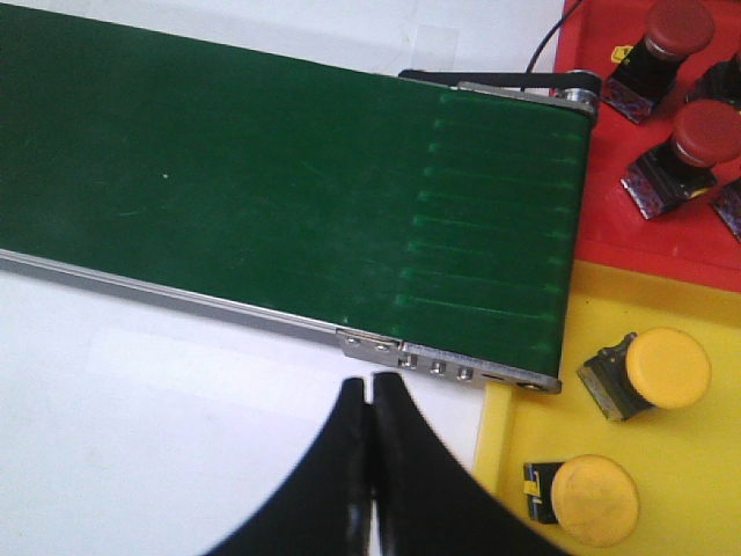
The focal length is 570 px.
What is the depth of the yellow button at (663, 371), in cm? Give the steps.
Real size ≈ 3.7 cm
Edges: (641, 394), (695, 340)
Size in the image = √((695 − 641)² + (394 − 340)²) = 76 px
Distance = focal length × real size ÷ size in the image = 570 × 3.7 ÷ 76 = 27.8 cm
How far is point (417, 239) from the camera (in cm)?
30.0
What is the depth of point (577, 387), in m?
0.341
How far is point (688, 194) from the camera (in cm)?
33.3
